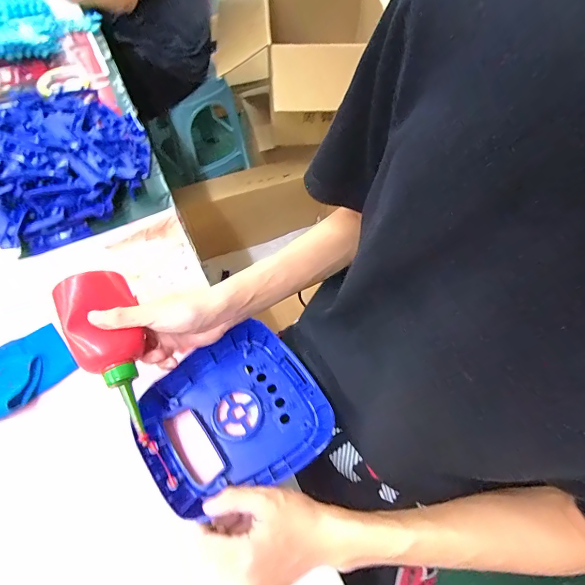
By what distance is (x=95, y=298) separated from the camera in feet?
1.100

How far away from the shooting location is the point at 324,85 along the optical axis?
3.041 feet

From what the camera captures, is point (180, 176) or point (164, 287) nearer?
point (164, 287)

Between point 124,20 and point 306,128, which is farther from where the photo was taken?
point 306,128

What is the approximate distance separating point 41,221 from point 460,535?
62.4 cm

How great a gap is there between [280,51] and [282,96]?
0.114 metres

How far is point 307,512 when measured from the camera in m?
0.308

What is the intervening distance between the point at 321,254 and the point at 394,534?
0.281 meters

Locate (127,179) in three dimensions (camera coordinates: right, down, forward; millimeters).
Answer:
(-259, -178, 551)

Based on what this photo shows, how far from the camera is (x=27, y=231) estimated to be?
500 mm

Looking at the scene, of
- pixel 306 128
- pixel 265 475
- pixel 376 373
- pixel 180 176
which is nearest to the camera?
pixel 265 475

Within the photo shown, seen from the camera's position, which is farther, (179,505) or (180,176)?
(180,176)

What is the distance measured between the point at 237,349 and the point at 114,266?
0.730ft

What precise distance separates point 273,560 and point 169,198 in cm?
49.5

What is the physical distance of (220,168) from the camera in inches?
58.78

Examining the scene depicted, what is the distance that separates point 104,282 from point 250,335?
173 mm

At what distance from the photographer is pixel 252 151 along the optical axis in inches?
60.92

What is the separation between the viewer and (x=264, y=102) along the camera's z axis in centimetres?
130.3

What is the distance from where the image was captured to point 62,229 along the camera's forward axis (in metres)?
0.510

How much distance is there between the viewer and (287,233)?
145.4 centimetres

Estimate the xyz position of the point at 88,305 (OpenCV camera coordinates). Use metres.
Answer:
(-0.193, 0.012, 0.330)

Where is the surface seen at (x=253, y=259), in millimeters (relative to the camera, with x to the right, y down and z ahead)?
(-157, -134, 1425)

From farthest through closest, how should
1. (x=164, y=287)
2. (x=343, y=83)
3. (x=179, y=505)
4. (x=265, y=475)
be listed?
(x=343, y=83), (x=164, y=287), (x=265, y=475), (x=179, y=505)
